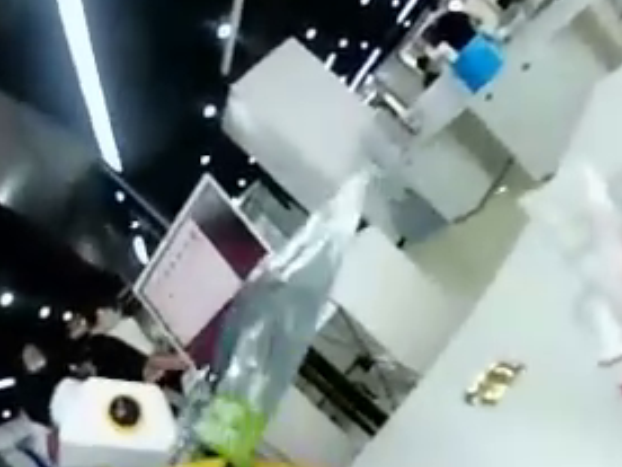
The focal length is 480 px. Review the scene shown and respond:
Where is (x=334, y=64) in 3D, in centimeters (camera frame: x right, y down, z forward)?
(34.4, -209.4, 563.3)

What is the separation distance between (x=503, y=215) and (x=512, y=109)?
81.8 cm

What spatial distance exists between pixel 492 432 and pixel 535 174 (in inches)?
123.31

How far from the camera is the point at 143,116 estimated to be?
4.156 m

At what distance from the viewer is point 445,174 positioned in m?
4.004

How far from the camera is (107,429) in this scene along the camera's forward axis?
25.1 cm

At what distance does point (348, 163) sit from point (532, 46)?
2674mm

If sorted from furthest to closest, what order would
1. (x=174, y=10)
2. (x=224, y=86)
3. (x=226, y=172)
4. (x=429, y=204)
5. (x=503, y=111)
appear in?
(x=226, y=172) → (x=224, y=86) → (x=429, y=204) → (x=174, y=10) → (x=503, y=111)

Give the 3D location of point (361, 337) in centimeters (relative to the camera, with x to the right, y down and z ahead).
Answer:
(25.4, 49.7, 225.0)

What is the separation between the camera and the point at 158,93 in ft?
13.390

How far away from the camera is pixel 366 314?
220.8cm

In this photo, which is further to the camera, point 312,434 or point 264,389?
point 312,434

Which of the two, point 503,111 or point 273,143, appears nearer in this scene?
point 503,111

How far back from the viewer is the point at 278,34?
5065 mm

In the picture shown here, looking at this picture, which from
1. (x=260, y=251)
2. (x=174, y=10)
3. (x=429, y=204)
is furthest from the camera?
(x=429, y=204)

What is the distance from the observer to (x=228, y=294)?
79.7cm

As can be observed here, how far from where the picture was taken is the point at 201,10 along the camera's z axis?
363.5 cm

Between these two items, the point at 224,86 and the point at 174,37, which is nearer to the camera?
the point at 174,37

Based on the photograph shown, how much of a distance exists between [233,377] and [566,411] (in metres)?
0.358

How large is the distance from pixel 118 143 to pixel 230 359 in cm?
449.4

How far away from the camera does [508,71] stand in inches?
107.69

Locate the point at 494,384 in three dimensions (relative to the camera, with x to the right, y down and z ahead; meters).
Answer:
(0.207, 0.161, 0.476)

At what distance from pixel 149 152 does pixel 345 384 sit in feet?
14.365
